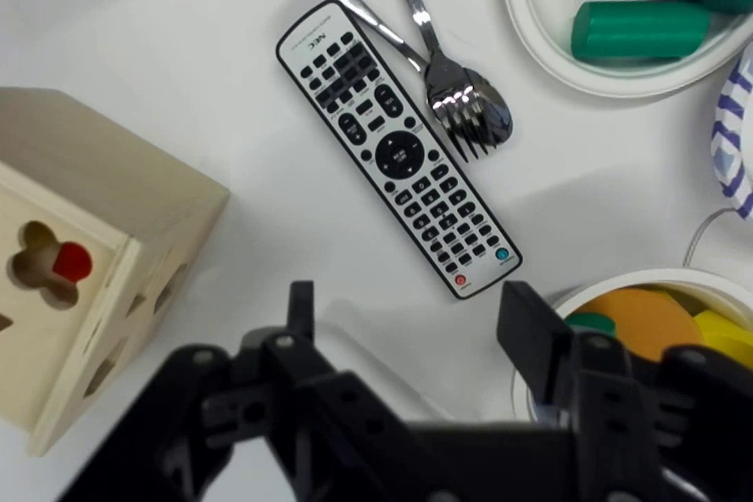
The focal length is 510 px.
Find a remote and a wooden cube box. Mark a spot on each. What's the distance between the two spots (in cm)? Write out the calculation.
Remote: pixel (400, 153), depth ≈ 31.4 cm
Wooden cube box: pixel (37, 245), depth ≈ 24.8 cm
Gap across the image ≈ 19.6 cm
Depth gap = 31.4 − 24.8 = 6.6 cm
Distance = √(gap across the image² + depth gap²) = √(19.6² + 6.6²) = 20.7 cm
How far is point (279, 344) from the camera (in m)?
0.121
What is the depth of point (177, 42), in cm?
32.8
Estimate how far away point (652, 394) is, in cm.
11.0
